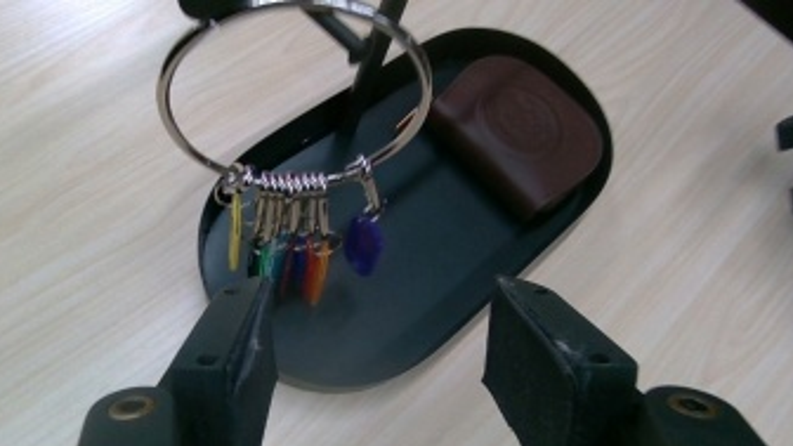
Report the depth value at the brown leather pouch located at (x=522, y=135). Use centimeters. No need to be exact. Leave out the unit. 32
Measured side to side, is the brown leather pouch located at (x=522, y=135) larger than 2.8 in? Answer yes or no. yes
